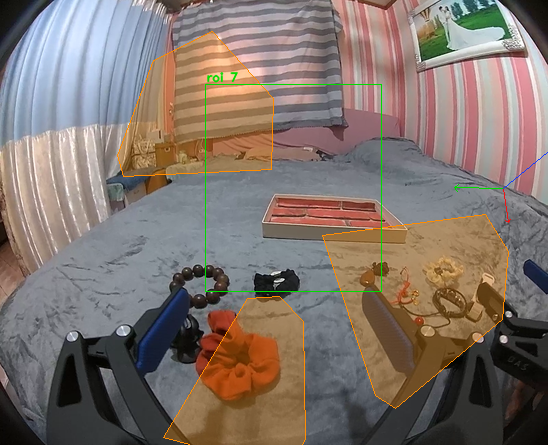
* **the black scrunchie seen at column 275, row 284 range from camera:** 30.5 cm
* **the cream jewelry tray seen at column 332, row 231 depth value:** 42.9 cm
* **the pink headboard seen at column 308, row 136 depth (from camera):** 192.8 cm
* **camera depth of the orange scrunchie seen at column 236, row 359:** 17.1 cm
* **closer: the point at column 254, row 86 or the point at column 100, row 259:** The point at column 100, row 259
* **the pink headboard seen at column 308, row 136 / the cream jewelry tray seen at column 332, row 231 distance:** 174.9 cm
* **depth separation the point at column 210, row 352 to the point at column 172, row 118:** 182.3 cm
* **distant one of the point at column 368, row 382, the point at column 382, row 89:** The point at column 382, row 89
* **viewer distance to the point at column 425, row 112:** 137.1 cm
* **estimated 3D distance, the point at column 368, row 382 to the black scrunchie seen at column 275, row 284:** 19.3 cm
